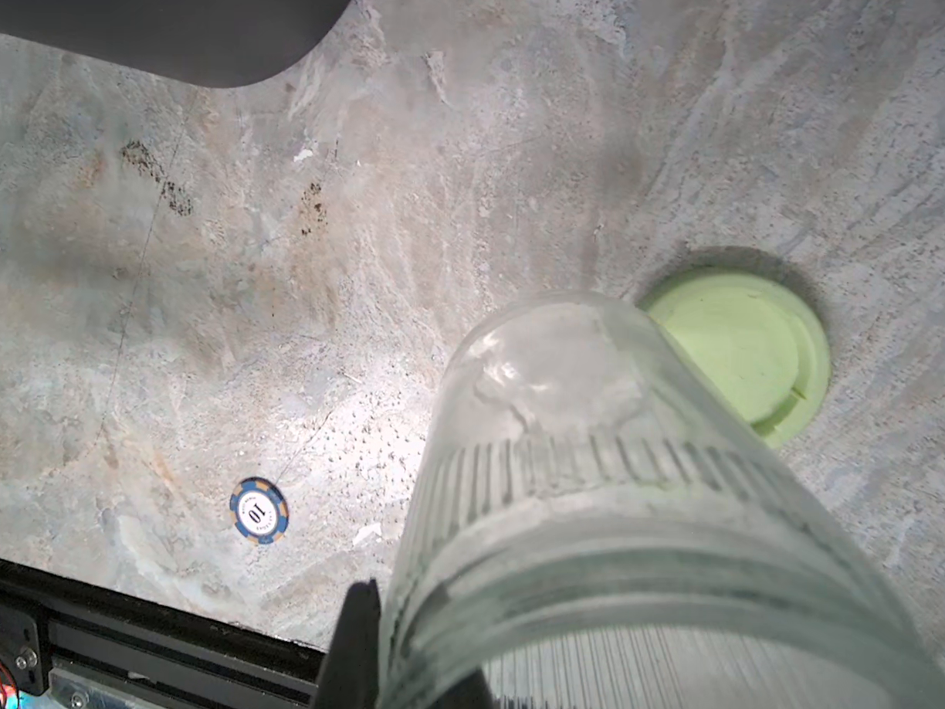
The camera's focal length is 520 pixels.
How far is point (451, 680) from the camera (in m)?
0.07
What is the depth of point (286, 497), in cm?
31.8
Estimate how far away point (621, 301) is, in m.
0.25
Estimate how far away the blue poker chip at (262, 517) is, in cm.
31.0
